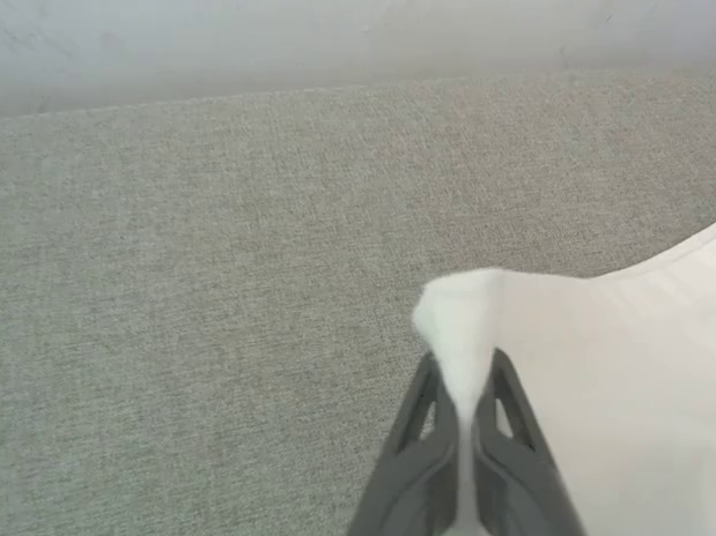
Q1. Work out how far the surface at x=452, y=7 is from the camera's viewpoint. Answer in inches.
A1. 14.3 in

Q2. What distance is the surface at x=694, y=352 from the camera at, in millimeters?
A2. 194 mm

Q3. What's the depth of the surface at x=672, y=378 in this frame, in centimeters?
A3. 18.8 cm

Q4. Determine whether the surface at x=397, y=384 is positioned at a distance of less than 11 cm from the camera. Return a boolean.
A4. false

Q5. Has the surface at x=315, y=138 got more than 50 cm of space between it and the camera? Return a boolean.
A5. false

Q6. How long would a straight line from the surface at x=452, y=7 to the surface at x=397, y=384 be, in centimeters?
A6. 27.0 cm

